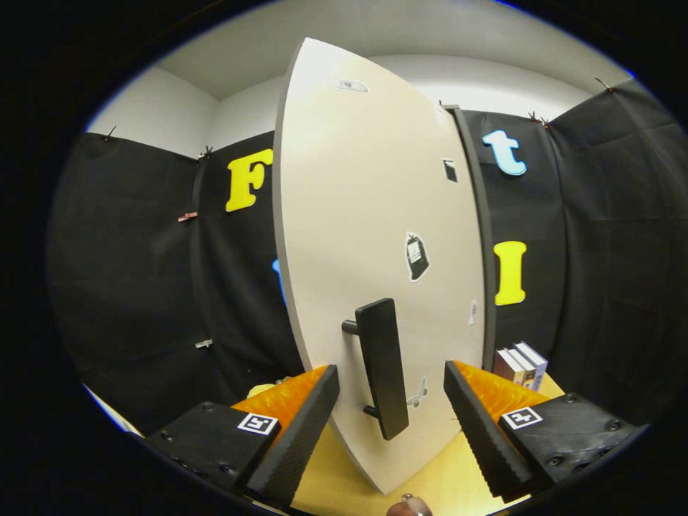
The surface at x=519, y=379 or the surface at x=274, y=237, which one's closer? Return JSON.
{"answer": "surface at x=519, y=379"}
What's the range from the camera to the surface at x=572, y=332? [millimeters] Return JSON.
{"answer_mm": 626}
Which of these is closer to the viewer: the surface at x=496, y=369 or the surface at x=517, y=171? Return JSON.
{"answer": "surface at x=496, y=369"}
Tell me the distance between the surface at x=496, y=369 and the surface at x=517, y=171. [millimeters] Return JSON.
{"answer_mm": 925}
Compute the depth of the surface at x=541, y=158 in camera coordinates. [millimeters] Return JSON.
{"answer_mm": 720}
